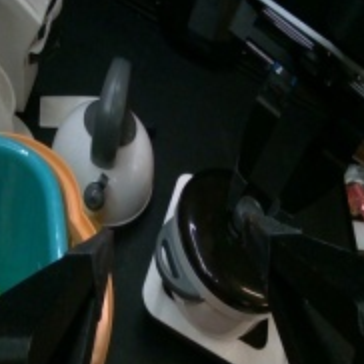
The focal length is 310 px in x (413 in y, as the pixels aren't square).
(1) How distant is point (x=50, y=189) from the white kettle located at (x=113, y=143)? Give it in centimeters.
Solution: 9.4 cm
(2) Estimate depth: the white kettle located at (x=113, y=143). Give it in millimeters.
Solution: 284 mm
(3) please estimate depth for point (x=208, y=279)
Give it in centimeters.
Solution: 23.2 cm
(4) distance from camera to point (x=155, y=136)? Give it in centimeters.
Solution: 45.1 cm
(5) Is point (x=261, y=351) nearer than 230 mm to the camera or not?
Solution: nope
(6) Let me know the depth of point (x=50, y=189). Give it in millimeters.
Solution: 197 mm
